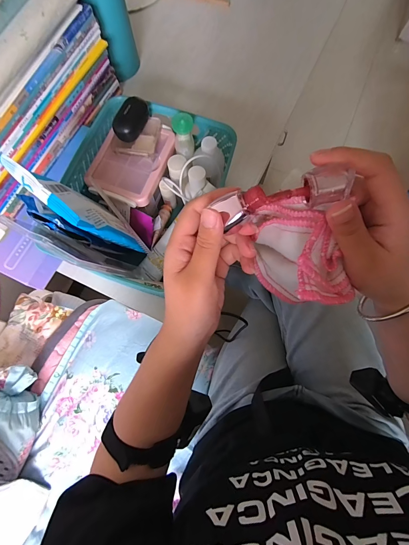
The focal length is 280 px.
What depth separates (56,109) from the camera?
39.3 cm

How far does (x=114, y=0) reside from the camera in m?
0.41

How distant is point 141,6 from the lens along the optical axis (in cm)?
57.6

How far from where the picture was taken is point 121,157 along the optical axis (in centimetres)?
38.6

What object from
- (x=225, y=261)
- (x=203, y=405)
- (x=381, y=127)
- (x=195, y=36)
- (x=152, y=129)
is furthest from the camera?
(x=381, y=127)

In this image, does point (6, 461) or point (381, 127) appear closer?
point (6, 461)

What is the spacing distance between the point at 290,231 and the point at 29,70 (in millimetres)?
373

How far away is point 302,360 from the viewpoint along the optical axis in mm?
492

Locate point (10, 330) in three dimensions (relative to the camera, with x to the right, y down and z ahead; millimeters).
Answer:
(-421, 125, 604)

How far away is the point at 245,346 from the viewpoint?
552mm

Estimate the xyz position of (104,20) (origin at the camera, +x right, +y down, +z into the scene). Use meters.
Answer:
(-0.153, -0.385, 0.426)

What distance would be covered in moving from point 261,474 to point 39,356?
1.729 ft

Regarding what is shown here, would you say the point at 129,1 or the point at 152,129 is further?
the point at 129,1

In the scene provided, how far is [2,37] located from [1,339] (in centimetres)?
54.3

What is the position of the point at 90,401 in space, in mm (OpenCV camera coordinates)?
(-224, 252, 546)

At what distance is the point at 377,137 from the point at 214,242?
197.1 cm

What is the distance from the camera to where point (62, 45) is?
0.37 meters

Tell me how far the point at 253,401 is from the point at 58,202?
396mm

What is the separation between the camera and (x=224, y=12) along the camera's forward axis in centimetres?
57.4

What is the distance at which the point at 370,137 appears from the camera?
5.542 feet

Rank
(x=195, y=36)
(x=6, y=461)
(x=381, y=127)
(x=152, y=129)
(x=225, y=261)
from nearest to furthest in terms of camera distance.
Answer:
1. (x=225, y=261)
2. (x=152, y=129)
3. (x=6, y=461)
4. (x=195, y=36)
5. (x=381, y=127)

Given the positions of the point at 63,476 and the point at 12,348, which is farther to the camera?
the point at 12,348

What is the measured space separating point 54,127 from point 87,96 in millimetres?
80
